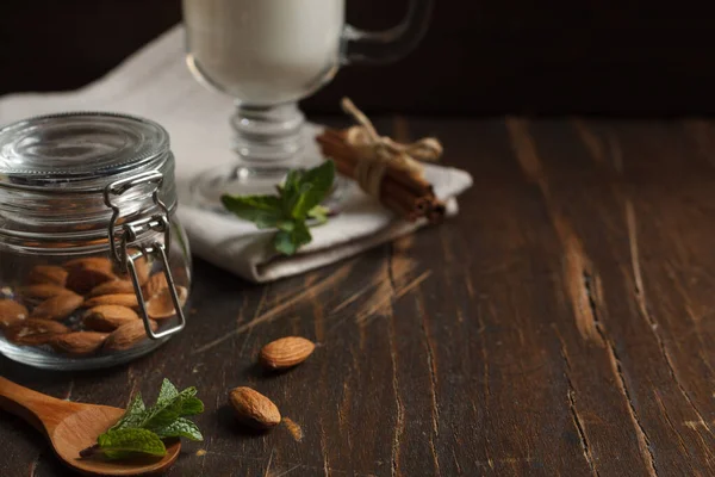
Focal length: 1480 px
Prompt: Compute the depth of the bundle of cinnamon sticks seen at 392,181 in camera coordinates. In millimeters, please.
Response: It's roughly 728 mm from the lens.

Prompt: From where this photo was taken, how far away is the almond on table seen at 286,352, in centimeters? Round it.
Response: 61 cm from the camera.

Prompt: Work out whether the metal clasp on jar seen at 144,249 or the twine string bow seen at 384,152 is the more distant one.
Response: The twine string bow is the more distant one.

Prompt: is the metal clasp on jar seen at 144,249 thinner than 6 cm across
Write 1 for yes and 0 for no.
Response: 1

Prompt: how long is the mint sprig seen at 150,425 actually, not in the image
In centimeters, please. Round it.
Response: 5 cm.

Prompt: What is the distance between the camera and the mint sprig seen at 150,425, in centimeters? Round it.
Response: It's about 55 cm away.

